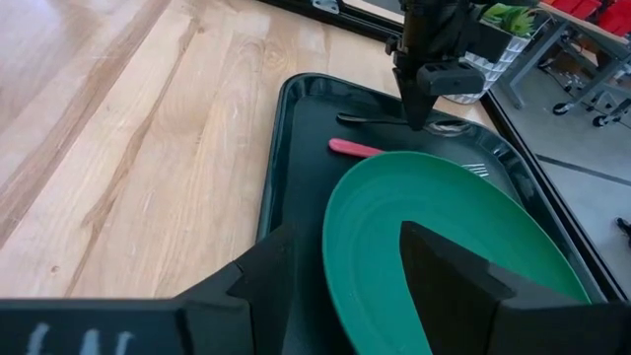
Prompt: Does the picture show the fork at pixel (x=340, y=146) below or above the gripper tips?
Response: above

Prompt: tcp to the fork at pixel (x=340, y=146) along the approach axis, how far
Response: 9.7 inches

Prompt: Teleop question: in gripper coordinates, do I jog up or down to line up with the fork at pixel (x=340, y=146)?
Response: down

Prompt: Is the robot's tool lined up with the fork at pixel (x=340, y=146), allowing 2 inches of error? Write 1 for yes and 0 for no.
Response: 1

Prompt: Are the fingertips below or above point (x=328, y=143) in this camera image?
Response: below

